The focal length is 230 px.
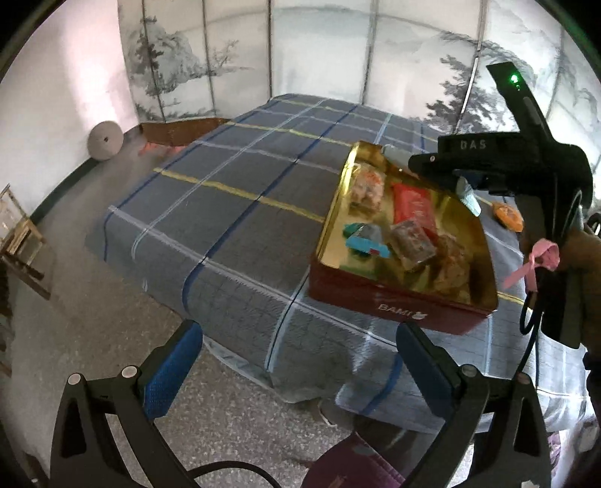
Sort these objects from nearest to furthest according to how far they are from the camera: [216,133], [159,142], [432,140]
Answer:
1. [216,133]
2. [432,140]
3. [159,142]

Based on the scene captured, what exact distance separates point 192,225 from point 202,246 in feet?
0.13

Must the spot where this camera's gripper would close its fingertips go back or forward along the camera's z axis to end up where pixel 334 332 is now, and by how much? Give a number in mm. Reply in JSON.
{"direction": "forward", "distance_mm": 51}

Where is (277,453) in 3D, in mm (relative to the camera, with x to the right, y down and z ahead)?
(-70, 628, 530)

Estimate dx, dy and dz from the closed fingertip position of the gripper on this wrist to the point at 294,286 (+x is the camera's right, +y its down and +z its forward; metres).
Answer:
(-0.005, -0.007, 0.078)

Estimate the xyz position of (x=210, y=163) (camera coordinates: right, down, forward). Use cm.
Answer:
(-14.7, -15.3, 34.2)

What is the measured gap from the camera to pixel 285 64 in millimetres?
885

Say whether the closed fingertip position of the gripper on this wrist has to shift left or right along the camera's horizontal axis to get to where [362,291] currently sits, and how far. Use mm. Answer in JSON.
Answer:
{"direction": "right", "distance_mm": 48}

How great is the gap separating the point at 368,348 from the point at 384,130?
0.49 m

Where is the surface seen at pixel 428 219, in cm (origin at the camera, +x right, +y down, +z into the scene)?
(15.8, -4.4, 25.1)

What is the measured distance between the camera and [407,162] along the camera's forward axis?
21.0 centimetres

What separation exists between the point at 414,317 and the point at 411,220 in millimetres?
106

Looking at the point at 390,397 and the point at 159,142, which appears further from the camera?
the point at 159,142

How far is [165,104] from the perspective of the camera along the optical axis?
4.156 ft

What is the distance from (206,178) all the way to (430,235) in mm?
313

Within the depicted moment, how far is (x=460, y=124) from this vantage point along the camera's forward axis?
0.76 meters

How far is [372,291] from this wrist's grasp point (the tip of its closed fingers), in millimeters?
66

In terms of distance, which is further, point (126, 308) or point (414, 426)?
point (126, 308)

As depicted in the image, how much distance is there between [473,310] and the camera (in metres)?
0.15

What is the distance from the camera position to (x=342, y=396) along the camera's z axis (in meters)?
0.17

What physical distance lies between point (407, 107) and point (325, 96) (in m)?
0.42

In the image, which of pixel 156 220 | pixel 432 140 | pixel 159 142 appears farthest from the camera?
pixel 159 142

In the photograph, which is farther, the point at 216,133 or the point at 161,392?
the point at 216,133

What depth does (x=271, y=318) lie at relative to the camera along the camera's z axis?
0.618 feet

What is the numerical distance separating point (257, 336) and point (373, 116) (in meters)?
0.61

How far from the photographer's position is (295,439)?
1.856ft

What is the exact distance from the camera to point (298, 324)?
0.18 metres
